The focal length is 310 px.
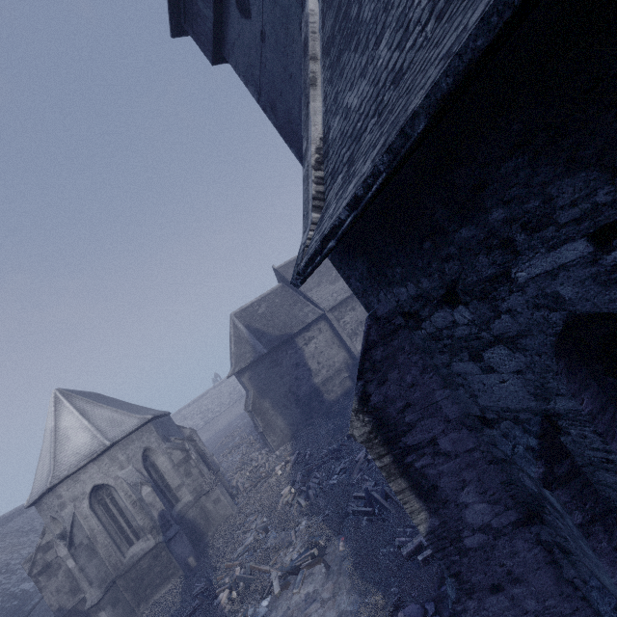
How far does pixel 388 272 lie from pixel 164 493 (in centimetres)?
1919

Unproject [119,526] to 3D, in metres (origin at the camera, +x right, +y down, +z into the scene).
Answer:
(-9.46, 10.90, 15.40)

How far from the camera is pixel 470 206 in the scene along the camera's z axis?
8.18ft

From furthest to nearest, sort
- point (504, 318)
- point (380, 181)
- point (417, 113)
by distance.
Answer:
1. point (504, 318)
2. point (380, 181)
3. point (417, 113)

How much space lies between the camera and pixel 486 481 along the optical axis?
401cm

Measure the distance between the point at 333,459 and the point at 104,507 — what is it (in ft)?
38.4

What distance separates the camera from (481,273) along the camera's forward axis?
273 cm

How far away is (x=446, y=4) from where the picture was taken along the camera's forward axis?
2037 millimetres

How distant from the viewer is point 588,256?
2.05 metres

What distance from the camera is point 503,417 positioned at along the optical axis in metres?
3.44

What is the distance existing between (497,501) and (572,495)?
1.27m

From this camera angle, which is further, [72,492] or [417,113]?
[72,492]

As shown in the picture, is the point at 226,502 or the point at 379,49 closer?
the point at 379,49

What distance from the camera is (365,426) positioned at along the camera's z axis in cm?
430

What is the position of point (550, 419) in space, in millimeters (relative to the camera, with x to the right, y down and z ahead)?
(2327, 1069, 2961)

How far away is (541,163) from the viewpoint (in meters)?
1.99

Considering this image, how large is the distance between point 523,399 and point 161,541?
60.3 ft

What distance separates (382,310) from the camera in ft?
13.3

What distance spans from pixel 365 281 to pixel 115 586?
1911 cm

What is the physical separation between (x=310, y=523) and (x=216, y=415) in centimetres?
6284

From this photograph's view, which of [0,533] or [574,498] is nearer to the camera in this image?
[574,498]

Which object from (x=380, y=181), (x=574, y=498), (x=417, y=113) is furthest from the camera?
(x=574, y=498)

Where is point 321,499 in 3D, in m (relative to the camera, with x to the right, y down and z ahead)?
(0.55, 8.06, 13.00)
